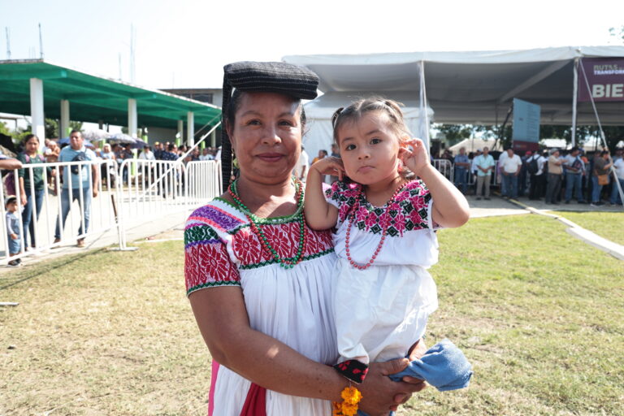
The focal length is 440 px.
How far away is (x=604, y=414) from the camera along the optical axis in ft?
8.35

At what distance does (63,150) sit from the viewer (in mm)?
7238

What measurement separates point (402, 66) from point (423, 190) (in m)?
13.1

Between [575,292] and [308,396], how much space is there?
4.37m

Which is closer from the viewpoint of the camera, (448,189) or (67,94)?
(448,189)

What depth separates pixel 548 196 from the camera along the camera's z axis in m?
13.4

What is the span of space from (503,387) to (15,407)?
10.0ft

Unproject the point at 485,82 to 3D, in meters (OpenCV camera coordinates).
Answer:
(6.57, -4.75, 16.78)

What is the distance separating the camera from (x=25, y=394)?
2859 millimetres

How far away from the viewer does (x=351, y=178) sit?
1.65 meters

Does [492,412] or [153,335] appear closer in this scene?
[492,412]

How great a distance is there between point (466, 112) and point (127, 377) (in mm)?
23187

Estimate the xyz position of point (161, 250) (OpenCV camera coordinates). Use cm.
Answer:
(-232, 66, 682)

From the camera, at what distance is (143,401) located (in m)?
2.78

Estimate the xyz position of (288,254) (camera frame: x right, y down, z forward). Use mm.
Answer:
(-80, 155, 1473)

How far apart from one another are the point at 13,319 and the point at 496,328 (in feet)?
14.2

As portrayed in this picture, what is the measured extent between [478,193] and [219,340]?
576 inches

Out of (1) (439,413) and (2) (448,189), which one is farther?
(1) (439,413)

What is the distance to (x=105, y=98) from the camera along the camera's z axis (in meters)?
18.4

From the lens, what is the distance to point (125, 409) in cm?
269

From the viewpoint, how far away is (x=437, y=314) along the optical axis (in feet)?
13.5

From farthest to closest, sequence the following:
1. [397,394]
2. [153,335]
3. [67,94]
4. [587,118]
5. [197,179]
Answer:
1. [587,118]
2. [67,94]
3. [197,179]
4. [153,335]
5. [397,394]

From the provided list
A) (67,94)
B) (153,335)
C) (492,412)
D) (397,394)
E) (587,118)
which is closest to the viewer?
(397,394)
